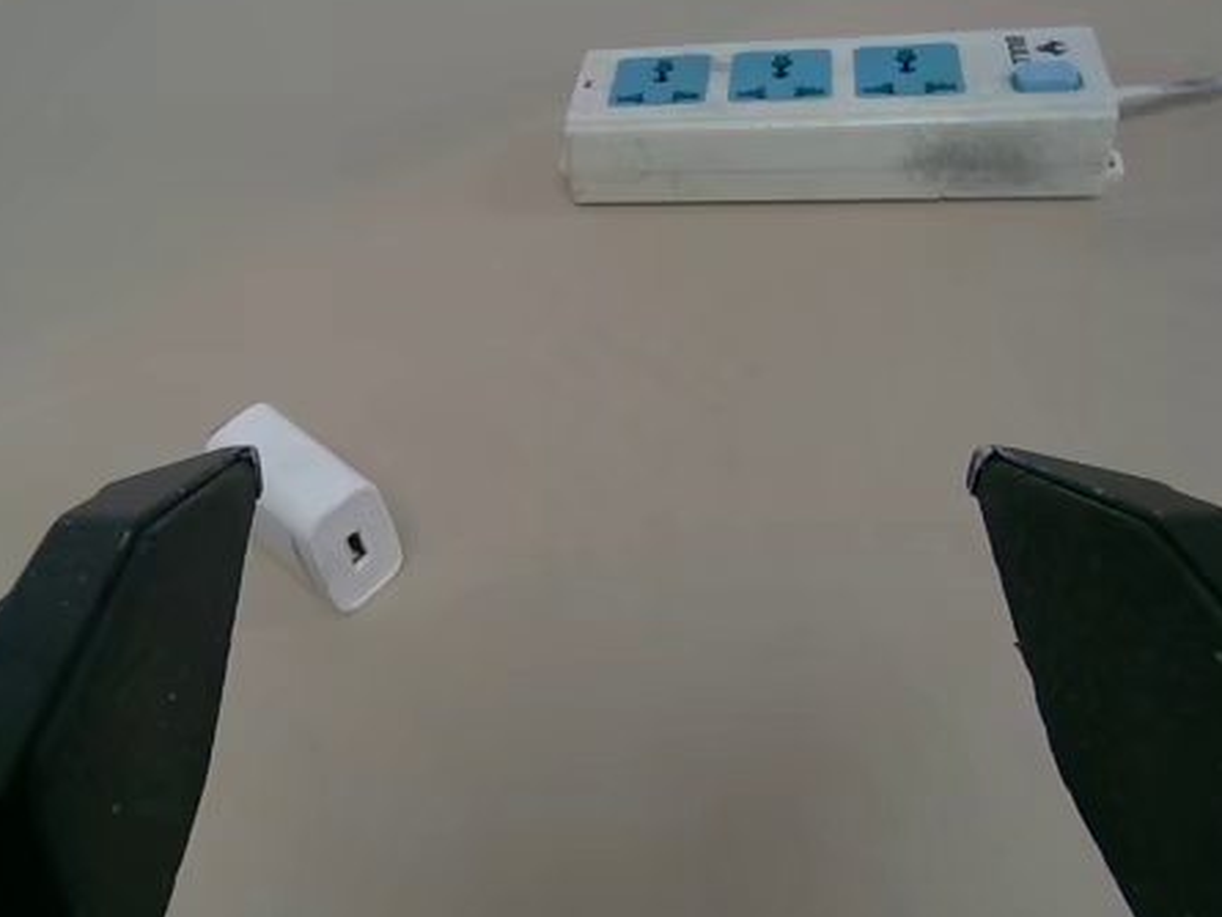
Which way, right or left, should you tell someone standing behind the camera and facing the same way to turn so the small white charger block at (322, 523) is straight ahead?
left
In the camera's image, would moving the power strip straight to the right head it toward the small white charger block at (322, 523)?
no
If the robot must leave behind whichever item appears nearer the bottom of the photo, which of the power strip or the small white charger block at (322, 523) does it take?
the power strip
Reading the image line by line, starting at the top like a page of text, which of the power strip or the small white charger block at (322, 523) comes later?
the small white charger block
